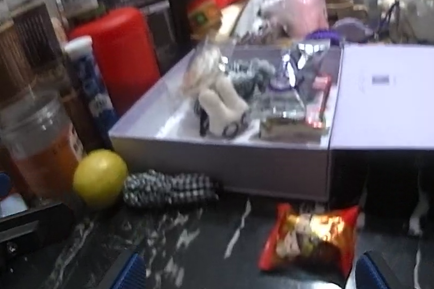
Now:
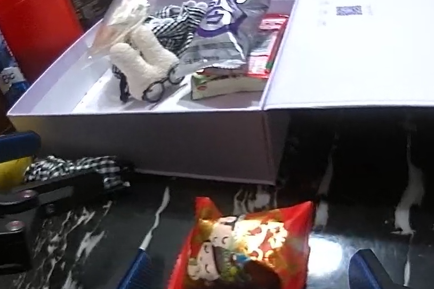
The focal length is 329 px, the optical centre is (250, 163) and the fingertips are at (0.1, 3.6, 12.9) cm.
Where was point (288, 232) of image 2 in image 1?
[345, 223]
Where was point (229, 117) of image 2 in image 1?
[296, 153]
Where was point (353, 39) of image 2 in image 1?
[383, 100]
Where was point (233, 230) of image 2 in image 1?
[310, 221]
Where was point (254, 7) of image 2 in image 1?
[309, 71]
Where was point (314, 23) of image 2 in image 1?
[356, 88]
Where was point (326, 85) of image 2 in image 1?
[367, 134]
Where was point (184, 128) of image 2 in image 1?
[260, 158]
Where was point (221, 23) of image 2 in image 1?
[288, 83]
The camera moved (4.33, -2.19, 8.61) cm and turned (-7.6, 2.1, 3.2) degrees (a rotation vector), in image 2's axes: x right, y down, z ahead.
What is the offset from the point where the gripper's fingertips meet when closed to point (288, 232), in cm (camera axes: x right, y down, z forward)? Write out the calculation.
In image 1: (345, 223)
Lens distortion: small
With the camera's turn undone = (345, 223) rotated by (7.6, -2.1, -3.2) degrees = (333, 173)
Parallax in y = 173 - 232 = -59 px
Pixels from centre = 173 - 163 = 10 px
Depth = (focal length × move down - pixels from centre × move ahead) / parallax = (329 × (-2.19) - 10 × 8.61) / (-59) = (-720.51 - 86.1) / (-59) = -806.61 / (-59) = 13.7 cm
Right of the camera = (x - centre x) × depth / focal length = (288 - 250) × 13.7 / 329 = 1.6 cm
Down from the camera = (y - centre y) × depth / focal length = (232 - 163) × 13.7 / 329 = 2.9 cm
From the fingertips = (right, down, depth) - fingertips = (1.6, 2.9, 13.7) - (0.1, 3.6, 12.9) = (1.5, -0.7, 0.8) cm
Would the fingertips close on that exact spot? maybe
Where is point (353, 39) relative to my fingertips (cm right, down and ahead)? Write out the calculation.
In image 1: (383, 100)
Lens distortion: too large to triangulate
Depth by eye ≈ 18.3 cm
Right of the camera ≈ 6.3 cm
Down from the camera ≈ -7.6 cm
From the fingertips = (right, down, depth) - fingertips = (6.3, -7.6, 18.3) - (0.1, 3.6, 12.9) = (6.2, -11.2, 5.4) cm
Would the fingertips close on that exact spot? no
